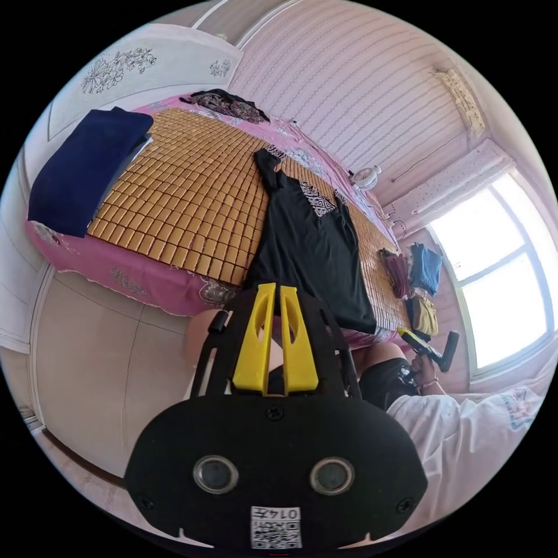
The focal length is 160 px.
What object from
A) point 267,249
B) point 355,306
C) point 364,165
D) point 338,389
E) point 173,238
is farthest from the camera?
point 364,165

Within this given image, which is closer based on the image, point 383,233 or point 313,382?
point 313,382

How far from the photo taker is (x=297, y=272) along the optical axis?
477 mm

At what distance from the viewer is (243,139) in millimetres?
647

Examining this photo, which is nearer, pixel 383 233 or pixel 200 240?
pixel 200 240

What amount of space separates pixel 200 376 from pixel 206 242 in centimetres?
34.8

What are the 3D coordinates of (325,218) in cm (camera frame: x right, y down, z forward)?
(20.4, -30.6, 70.5)

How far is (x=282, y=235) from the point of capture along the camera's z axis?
492mm

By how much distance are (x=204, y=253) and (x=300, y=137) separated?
1761 millimetres

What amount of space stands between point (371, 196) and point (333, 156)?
2.365 feet

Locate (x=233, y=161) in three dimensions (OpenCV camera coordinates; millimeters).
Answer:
(-186, -480, 516)

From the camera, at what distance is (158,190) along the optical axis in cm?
31.2

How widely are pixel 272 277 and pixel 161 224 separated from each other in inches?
11.87

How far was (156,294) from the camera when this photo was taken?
350 millimetres

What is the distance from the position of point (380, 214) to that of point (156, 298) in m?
2.082

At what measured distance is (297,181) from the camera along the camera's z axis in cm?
68.5

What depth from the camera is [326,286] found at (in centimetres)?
53.1

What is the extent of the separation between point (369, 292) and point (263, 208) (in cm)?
58.4

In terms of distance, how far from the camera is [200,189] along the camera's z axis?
1.265ft

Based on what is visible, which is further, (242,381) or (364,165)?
(364,165)

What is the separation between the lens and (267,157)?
24.91 inches

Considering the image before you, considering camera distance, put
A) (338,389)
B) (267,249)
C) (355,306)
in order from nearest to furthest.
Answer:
(338,389) < (267,249) < (355,306)

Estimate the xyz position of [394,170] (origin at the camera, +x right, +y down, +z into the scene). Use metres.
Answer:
(1.649, -1.655, 1.667)
